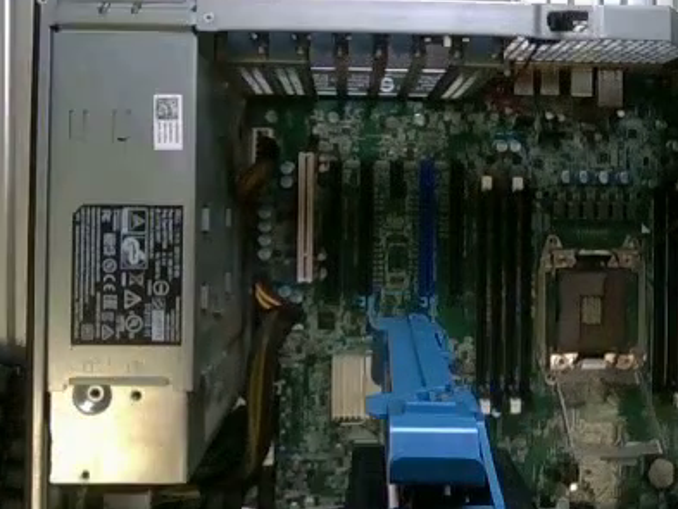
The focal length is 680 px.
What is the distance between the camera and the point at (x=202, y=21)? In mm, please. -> 304
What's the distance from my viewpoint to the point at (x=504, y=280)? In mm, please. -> 462
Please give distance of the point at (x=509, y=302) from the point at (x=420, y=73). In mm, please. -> 175
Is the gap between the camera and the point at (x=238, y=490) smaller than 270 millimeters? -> no
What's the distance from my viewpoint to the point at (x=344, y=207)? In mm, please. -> 459
